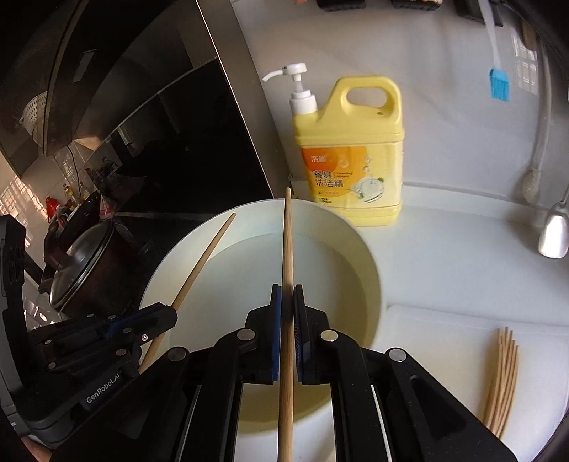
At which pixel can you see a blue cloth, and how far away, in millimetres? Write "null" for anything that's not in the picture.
null
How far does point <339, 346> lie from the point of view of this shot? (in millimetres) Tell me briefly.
Approximately 68 mm.
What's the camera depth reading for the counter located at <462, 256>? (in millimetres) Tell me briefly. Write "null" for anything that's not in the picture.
236 mm from the camera.
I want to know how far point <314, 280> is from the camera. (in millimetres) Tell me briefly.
Approximately 260 mm.
